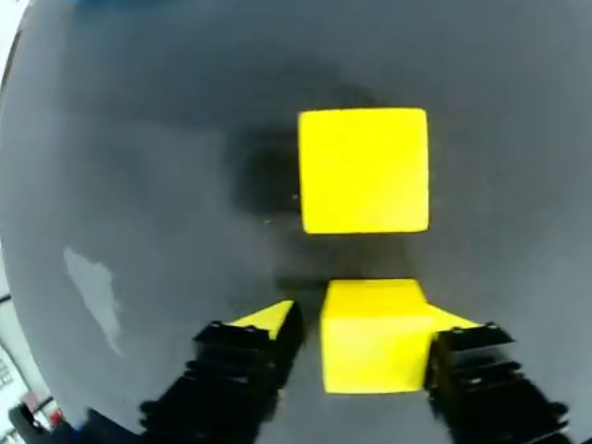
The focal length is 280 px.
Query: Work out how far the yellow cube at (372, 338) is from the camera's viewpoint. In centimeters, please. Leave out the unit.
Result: 7.0
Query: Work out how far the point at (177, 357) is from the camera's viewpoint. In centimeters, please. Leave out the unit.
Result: 13.2
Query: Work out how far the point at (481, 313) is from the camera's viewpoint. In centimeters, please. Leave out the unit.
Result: 9.3
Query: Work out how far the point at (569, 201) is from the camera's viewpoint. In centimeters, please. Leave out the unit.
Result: 7.5
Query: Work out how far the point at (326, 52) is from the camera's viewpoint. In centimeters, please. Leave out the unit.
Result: 8.8
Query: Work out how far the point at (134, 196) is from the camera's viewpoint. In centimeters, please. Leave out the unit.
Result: 11.9
